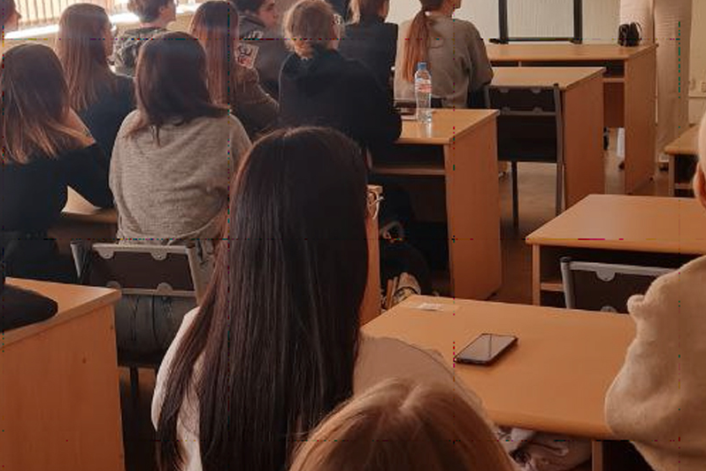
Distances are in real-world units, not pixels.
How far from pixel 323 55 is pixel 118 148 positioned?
1.00m

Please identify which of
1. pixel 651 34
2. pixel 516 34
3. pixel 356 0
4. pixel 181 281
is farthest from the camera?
pixel 516 34

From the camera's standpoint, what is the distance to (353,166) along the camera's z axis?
1.61 metres

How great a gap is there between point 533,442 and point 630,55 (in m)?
4.11

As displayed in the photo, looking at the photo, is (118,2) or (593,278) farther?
(118,2)

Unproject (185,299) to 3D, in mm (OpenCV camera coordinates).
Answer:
(-429, 164, 3200)

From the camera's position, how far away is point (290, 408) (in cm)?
154

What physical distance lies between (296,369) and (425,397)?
0.71 metres

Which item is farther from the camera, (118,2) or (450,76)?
(118,2)

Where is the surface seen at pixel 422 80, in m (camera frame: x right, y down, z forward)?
(0.27, -0.61, 4.90)

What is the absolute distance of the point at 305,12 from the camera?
13.5 ft

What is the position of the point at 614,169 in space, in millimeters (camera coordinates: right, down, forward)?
(1391, -351, 6648)

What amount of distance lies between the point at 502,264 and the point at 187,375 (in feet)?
11.7

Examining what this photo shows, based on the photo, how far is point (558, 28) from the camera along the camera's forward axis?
824 centimetres

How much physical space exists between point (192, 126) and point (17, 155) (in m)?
0.49

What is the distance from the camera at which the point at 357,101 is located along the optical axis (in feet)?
13.6

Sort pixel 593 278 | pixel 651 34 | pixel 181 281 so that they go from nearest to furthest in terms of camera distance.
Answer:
1. pixel 593 278
2. pixel 181 281
3. pixel 651 34

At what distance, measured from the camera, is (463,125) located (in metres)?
4.57

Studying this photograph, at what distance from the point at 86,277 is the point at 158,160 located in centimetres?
36

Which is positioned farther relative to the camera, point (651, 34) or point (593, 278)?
point (651, 34)

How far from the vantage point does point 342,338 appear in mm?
1544

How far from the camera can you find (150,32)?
5.37 metres

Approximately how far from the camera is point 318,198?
1.56 m
